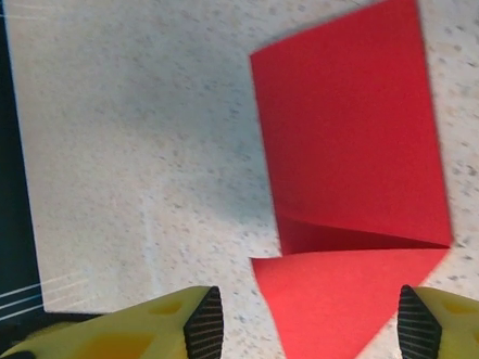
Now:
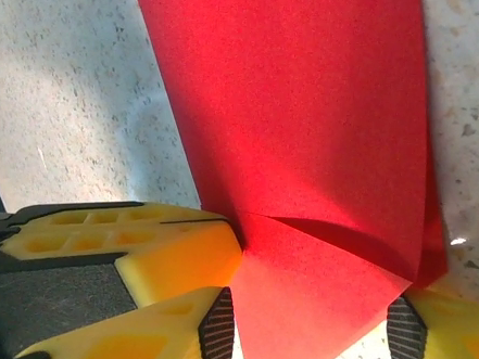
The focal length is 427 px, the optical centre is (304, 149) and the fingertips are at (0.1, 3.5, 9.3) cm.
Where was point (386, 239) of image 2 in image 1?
[403, 229]
